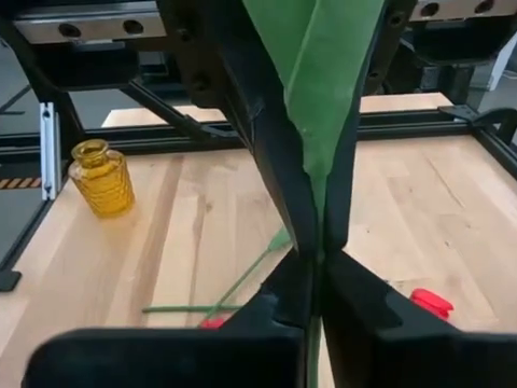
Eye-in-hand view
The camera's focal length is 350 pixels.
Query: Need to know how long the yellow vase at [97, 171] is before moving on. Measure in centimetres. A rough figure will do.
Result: 11 centimetres
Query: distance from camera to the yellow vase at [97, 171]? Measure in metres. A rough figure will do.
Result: 0.46 metres
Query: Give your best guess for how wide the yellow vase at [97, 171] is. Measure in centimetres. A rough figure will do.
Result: 7 centimetres
